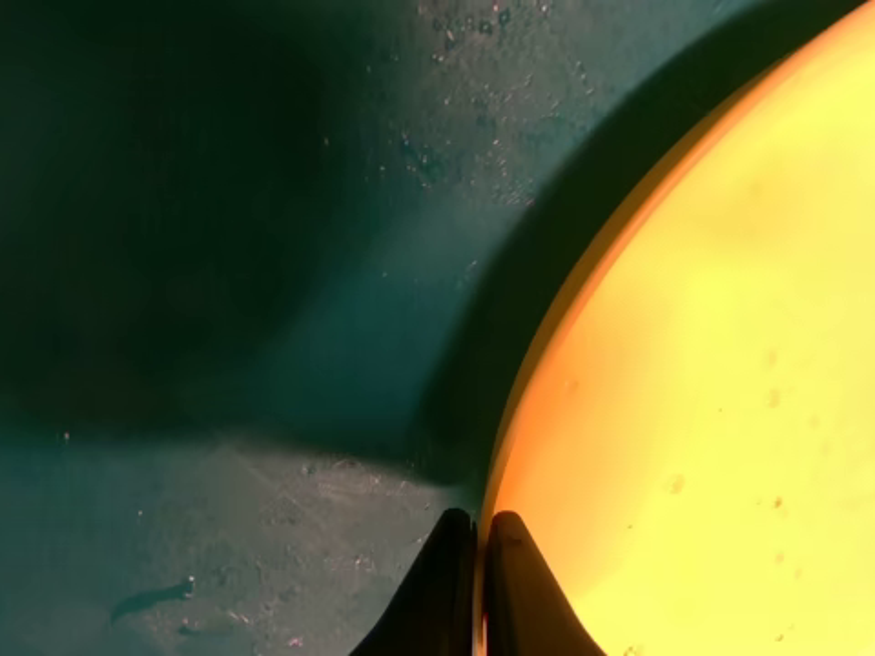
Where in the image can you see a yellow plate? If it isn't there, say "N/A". 806,328
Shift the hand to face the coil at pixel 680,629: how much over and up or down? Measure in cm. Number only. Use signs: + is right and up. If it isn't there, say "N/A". N/A
